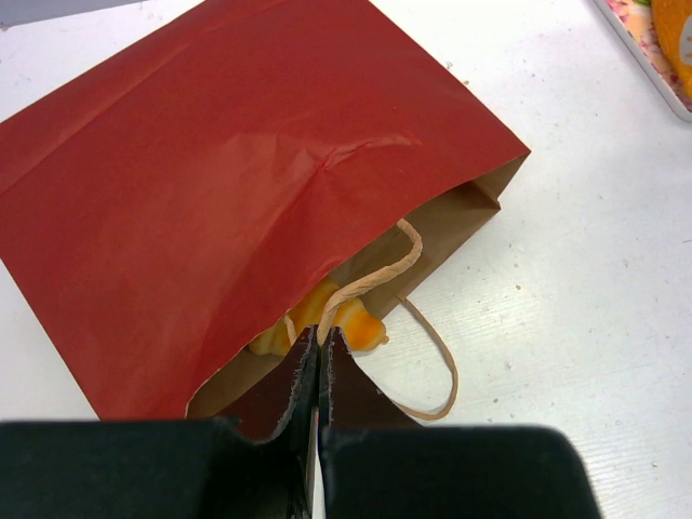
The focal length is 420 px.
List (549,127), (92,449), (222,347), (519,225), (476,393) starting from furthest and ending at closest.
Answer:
(549,127)
(519,225)
(476,393)
(222,347)
(92,449)

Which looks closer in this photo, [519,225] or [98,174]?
[98,174]

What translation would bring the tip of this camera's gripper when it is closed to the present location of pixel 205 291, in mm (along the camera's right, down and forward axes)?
(-74, -8, 88)

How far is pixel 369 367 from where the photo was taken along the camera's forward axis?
10.4 centimetres

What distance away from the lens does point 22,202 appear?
0.264m

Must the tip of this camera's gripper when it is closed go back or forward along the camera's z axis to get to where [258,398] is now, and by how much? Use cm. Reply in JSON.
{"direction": "back", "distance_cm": 6.0}

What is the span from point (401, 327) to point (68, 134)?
0.279 m

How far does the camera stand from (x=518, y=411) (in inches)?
12.90

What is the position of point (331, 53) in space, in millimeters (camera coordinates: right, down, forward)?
(-15, -142, 284)

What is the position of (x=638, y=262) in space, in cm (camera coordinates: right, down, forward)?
(25.1, -0.1, 36.6)

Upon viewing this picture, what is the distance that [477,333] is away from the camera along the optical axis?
1.143 ft

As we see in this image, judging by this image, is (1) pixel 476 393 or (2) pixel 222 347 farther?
(1) pixel 476 393

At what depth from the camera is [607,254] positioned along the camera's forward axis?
36.9cm

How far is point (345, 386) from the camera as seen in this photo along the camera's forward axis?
0.086 metres

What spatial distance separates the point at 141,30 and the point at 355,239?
0.438 meters

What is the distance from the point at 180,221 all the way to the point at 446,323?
0.726 feet

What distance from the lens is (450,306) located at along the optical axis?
0.356 m

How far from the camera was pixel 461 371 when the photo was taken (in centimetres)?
33.8

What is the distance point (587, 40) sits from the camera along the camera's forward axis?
1.473ft

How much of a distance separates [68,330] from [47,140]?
0.136 meters

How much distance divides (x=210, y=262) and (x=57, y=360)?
212mm

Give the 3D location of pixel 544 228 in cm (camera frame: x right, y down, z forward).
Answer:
(17.3, -3.1, 37.8)

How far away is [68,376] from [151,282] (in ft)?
0.585

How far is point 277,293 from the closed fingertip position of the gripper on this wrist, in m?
0.077

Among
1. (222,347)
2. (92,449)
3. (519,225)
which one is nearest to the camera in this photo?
(92,449)

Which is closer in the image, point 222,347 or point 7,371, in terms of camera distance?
point 222,347

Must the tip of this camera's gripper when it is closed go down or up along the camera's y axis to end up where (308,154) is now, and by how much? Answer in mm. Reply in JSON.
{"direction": "up", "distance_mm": 87}
